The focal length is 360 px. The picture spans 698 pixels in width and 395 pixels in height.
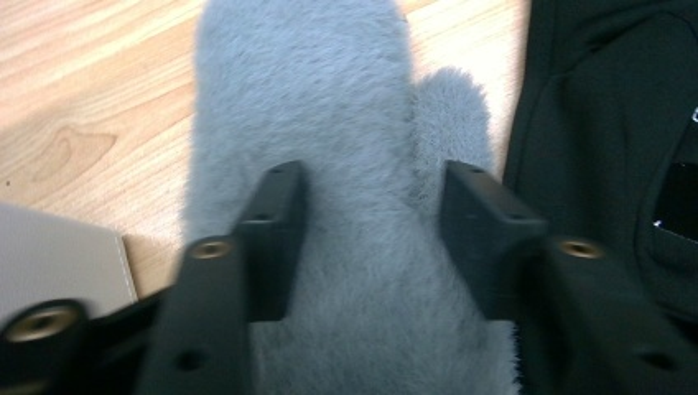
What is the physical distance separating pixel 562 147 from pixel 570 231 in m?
0.034

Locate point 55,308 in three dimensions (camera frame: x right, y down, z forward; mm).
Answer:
(-50, 19, 60)

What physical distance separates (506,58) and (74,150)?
18.0cm

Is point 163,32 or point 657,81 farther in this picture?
point 163,32

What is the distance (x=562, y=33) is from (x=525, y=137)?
0.142ft

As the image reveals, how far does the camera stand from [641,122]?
0.378ft

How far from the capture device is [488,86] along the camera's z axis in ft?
0.453

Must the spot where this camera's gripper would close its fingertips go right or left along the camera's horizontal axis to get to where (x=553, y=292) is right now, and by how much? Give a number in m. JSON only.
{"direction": "right", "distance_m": 0.027}

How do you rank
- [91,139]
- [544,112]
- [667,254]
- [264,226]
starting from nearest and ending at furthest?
[264,226], [667,254], [544,112], [91,139]

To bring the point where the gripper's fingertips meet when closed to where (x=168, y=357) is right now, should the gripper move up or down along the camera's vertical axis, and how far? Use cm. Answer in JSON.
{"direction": "down", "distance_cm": 1.6}

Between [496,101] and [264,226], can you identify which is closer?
[264,226]

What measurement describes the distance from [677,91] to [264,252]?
13.9 centimetres

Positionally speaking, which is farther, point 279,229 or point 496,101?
point 496,101

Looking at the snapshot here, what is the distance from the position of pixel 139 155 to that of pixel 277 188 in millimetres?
85

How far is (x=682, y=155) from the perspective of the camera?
0.113 metres

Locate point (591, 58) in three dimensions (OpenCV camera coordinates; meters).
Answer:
(0.085, -0.048, 0.123)

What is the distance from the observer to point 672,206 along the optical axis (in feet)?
0.361

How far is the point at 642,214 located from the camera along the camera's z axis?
0.110 metres

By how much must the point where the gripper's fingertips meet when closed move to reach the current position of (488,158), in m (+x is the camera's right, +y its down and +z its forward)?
(0.036, -0.019, 0.005)

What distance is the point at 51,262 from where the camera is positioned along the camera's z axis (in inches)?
4.16

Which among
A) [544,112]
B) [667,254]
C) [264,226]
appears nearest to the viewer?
[264,226]

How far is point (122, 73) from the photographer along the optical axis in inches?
6.17

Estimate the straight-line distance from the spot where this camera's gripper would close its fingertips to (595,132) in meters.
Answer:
0.078

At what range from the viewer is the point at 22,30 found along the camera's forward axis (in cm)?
16.8

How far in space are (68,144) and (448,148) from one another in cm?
15.3

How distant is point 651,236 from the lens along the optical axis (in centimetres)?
10.8

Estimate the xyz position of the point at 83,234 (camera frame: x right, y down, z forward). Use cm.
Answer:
(-9.0, 1.3, 12.0)
